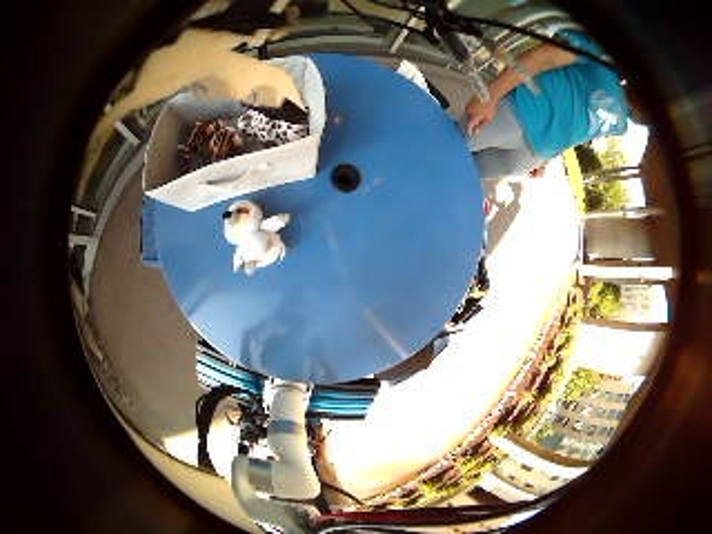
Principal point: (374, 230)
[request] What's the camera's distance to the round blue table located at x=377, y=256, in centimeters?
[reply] 41.5cm
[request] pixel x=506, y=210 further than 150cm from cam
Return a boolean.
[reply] true
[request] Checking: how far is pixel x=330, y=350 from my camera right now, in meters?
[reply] 0.373m
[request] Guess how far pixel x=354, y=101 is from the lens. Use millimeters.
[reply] 386mm
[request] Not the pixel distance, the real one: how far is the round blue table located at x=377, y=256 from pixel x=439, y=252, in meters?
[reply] 0.205m
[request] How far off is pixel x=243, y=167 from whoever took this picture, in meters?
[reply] 0.208m
